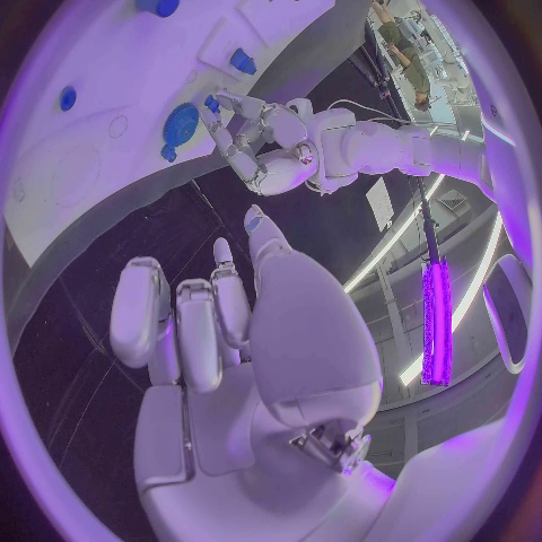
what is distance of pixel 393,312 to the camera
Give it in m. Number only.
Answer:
1.671
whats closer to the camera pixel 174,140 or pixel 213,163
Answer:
pixel 174,140
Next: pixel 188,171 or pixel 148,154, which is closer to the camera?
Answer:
pixel 148,154
